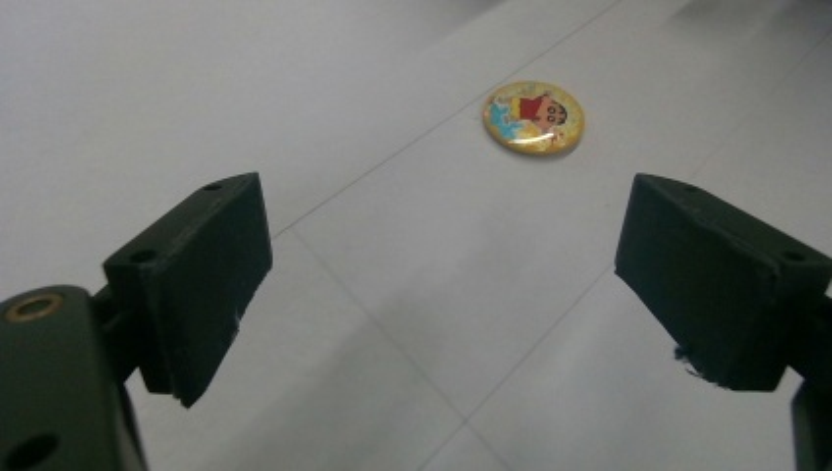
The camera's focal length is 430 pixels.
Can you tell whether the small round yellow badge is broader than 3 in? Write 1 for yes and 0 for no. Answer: 0
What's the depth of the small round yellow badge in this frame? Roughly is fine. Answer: 7 in
